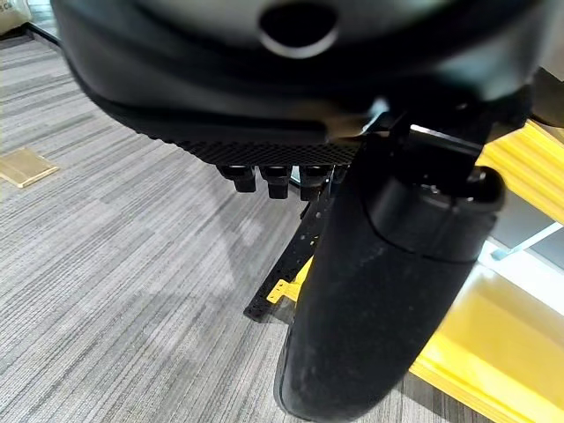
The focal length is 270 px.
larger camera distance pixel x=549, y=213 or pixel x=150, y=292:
pixel x=150, y=292
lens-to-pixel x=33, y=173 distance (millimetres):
663
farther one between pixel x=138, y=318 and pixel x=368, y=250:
pixel x=138, y=318
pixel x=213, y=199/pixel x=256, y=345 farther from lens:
pixel x=213, y=199
